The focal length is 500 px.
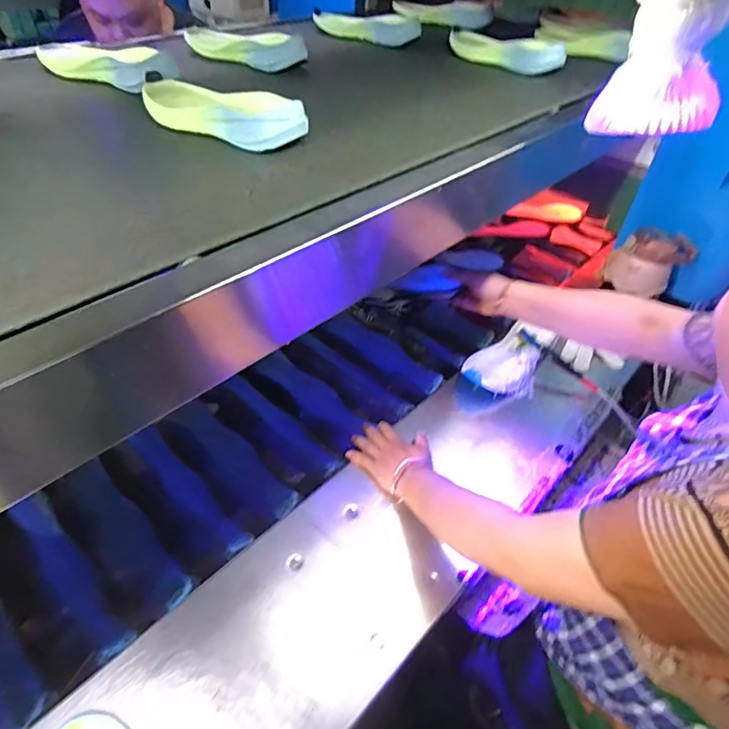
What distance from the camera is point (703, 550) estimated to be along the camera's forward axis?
0.36 meters

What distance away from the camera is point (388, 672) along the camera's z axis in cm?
57.7

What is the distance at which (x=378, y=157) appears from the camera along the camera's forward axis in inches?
23.89

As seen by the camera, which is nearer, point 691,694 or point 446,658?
point 691,694

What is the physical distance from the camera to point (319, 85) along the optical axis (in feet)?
2.68

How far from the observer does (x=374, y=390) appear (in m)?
1.16

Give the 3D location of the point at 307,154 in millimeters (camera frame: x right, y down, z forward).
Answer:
(-68, -246, 594)

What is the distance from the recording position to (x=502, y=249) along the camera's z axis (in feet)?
4.38

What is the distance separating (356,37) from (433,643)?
1316 millimetres

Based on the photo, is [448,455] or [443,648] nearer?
[448,455]

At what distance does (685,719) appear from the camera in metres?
0.50

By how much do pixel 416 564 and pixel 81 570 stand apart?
50.3cm

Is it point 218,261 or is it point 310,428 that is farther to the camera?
point 310,428

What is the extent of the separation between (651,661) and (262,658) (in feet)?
1.33

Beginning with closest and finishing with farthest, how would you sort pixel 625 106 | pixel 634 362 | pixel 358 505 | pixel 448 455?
pixel 625 106, pixel 358 505, pixel 448 455, pixel 634 362

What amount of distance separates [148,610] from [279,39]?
891mm

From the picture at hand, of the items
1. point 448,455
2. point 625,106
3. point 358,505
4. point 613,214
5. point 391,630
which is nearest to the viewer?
point 625,106

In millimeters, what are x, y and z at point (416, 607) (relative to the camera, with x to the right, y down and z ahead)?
(66, 308, 632)

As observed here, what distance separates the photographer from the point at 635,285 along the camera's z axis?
107.4cm

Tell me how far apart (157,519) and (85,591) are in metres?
0.14

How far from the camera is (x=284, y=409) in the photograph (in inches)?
41.47

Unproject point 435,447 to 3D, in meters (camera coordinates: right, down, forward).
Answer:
(0.114, 0.135, 0.812)

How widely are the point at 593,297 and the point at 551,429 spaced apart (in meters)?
0.23
